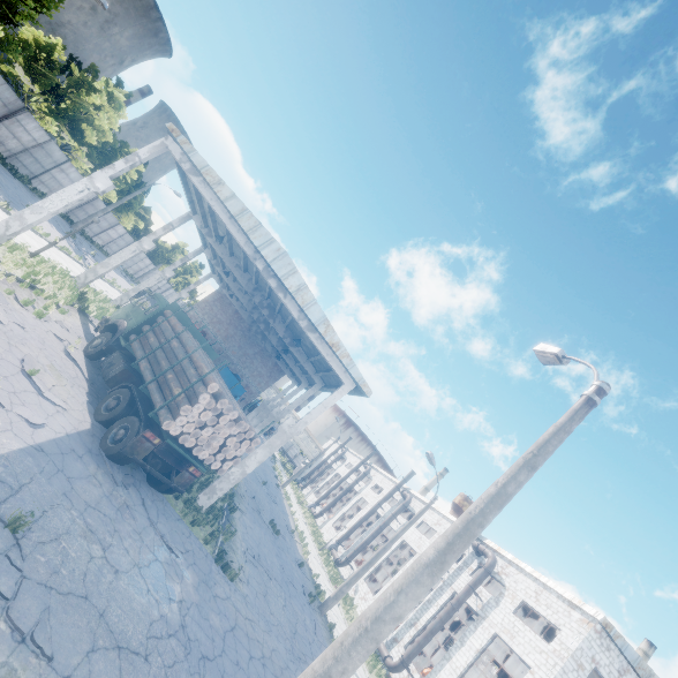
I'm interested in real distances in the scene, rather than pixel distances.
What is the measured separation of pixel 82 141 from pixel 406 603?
38541mm

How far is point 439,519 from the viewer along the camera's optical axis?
112 feet

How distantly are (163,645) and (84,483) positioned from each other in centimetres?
388

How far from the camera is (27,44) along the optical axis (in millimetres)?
23878

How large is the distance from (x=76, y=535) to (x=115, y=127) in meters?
38.0

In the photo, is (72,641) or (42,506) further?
(42,506)

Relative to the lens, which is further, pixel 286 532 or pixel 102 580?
pixel 286 532

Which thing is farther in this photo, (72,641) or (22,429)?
(22,429)

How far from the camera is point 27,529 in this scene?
615cm

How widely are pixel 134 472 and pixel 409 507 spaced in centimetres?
3380

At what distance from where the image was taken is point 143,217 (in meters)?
51.2

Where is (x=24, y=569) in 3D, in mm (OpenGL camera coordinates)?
(-4854, -3550, -5605)

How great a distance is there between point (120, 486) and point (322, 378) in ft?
46.8

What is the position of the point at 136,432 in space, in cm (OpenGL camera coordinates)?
(-570, -264, -1028)

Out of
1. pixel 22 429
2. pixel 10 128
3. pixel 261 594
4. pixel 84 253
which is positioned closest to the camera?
pixel 22 429

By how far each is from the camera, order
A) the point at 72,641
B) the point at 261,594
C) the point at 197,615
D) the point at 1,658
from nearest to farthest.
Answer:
the point at 1,658 → the point at 72,641 → the point at 197,615 → the point at 261,594

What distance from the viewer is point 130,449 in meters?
10.1

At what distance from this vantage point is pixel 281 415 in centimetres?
2240

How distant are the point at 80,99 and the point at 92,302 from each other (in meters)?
17.6

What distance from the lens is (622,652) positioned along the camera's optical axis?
1914 cm

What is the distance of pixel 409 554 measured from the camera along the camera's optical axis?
202 feet

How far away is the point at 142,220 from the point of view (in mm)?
50779

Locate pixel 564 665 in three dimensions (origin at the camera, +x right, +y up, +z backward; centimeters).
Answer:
(1133, -1647, -1854)
